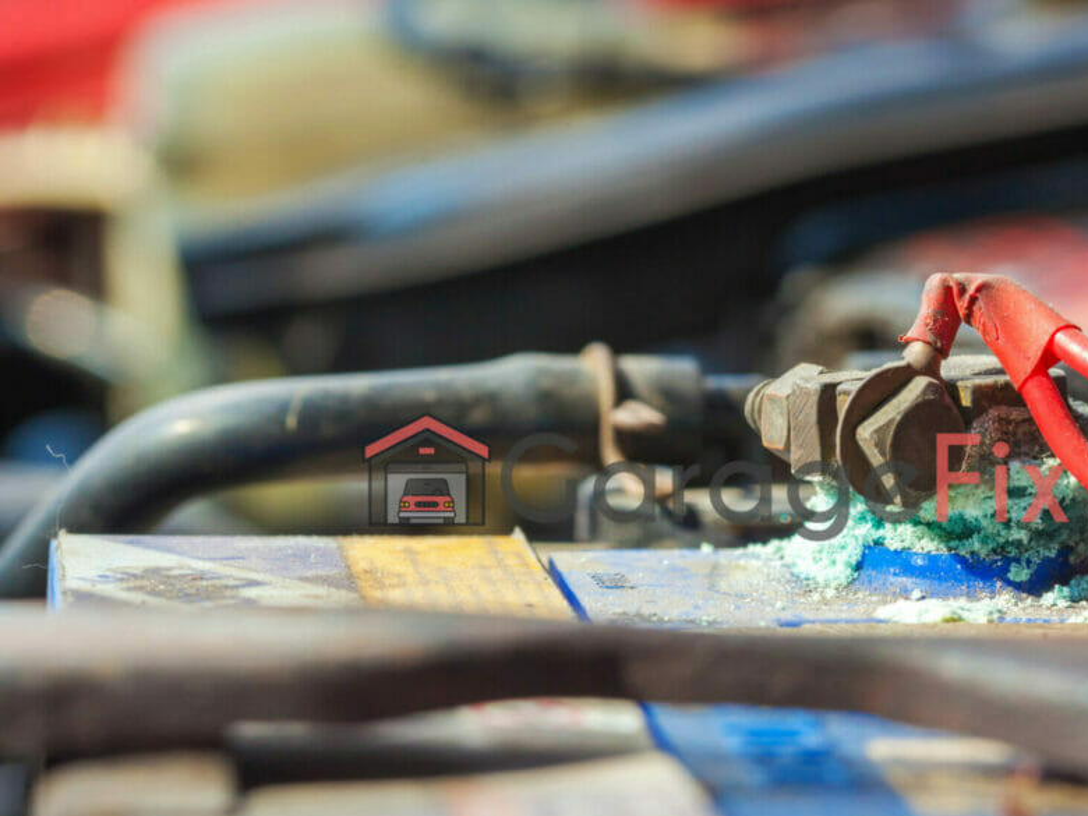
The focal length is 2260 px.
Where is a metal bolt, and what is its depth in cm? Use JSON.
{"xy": [908, 438], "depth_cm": 26.6}
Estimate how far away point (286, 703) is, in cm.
19.6
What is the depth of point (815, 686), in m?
0.206
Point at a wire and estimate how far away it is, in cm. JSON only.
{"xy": [1081, 452], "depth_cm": 26.2}
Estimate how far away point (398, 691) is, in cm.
19.8
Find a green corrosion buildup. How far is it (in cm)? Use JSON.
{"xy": [950, 533], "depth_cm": 27.9}
